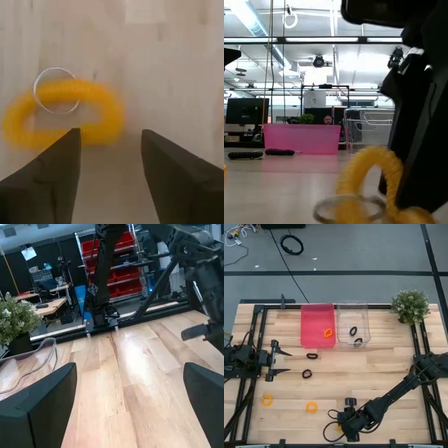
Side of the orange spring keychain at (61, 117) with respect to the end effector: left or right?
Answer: Left
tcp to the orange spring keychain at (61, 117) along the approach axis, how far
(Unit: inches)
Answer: Approximately 0.5 in
